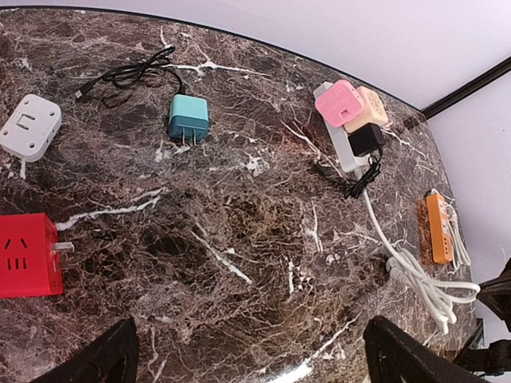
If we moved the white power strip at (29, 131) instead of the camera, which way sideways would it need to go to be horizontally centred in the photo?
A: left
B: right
B
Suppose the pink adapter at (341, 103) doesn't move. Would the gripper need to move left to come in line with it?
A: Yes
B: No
B
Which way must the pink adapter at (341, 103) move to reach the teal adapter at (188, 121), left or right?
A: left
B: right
A
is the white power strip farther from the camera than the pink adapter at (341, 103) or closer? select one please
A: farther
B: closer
B
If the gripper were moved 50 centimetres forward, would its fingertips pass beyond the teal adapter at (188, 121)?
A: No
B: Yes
B
